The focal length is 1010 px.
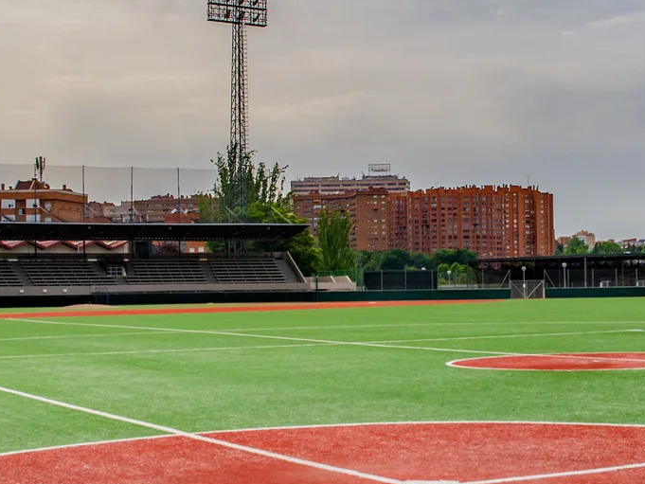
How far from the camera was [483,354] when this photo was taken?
1610 cm

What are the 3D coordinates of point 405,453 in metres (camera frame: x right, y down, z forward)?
(0.61, 1.54, 7.22)

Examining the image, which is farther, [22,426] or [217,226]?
[217,226]

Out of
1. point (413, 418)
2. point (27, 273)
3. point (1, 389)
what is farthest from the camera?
point (27, 273)

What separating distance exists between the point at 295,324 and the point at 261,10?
133 feet

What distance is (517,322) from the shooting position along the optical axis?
28.0 m

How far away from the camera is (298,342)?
65.6 feet

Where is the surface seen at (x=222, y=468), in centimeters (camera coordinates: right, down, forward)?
(-67, 154, 687)

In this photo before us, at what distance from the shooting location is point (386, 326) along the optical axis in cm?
2679

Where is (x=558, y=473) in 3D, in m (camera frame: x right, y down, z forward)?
(1.52, 1.49, 6.31)

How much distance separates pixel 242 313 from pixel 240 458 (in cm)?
3411

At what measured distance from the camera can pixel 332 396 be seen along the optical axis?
10860 mm

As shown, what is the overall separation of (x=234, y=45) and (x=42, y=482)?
197 feet

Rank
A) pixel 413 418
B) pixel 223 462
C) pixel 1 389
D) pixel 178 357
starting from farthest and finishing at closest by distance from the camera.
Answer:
1. pixel 178 357
2. pixel 1 389
3. pixel 413 418
4. pixel 223 462

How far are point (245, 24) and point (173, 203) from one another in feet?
54.3

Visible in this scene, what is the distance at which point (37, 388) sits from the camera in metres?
12.4

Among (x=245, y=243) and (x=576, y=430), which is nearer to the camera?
(x=576, y=430)

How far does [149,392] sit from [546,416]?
16.1 ft

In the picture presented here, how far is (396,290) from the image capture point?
60.2m

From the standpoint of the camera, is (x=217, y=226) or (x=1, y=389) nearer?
(x=1, y=389)

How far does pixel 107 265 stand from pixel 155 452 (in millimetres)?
56128

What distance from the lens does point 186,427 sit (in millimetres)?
8869

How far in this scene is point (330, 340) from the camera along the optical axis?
67.3ft
